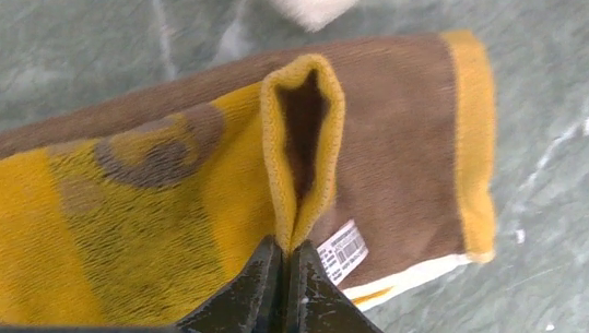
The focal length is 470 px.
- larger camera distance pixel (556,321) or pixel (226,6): pixel (556,321)
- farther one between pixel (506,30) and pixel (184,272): pixel (506,30)
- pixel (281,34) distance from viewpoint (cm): 20.2
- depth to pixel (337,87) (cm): 13.1
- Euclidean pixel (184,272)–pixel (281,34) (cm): 10.5
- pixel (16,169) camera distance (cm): 14.7
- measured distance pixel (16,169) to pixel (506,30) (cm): 22.2
